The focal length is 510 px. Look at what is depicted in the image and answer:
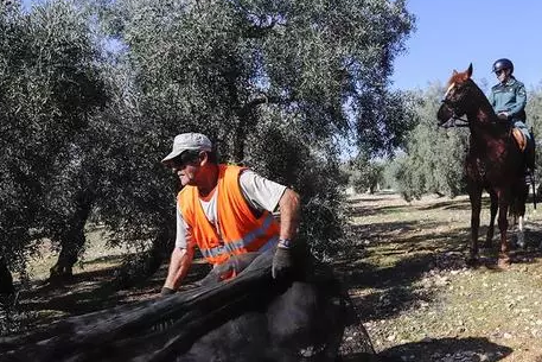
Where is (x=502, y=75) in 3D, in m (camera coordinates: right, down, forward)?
(4.85, -2.22, 10.43)

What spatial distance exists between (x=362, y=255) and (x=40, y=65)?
9078mm

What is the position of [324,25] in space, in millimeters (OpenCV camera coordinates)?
(1113, -3192, 10615)

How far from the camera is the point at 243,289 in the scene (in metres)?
3.87

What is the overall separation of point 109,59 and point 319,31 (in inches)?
195

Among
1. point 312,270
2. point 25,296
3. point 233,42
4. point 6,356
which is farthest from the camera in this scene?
point 25,296

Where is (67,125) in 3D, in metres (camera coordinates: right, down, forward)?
(-3.59, -0.98, 9.49)

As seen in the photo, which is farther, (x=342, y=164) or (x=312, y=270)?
(x=342, y=164)

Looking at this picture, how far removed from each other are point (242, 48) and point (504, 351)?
7.05 m

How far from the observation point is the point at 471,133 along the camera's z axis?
30.9ft

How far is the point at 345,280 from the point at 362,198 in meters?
61.4

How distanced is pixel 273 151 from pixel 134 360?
8.58 metres

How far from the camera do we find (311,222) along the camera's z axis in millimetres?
10703

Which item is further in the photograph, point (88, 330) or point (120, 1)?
point (120, 1)

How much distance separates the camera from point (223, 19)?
9639 mm

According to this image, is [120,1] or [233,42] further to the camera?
[120,1]

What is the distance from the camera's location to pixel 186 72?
9.64 meters

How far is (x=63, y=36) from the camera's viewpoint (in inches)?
346

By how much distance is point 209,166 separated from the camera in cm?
454

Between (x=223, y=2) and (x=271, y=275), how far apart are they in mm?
7368

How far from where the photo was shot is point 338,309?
425 centimetres

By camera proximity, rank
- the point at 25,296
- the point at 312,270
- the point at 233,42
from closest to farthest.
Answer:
1. the point at 312,270
2. the point at 233,42
3. the point at 25,296

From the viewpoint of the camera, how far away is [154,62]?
9556 millimetres
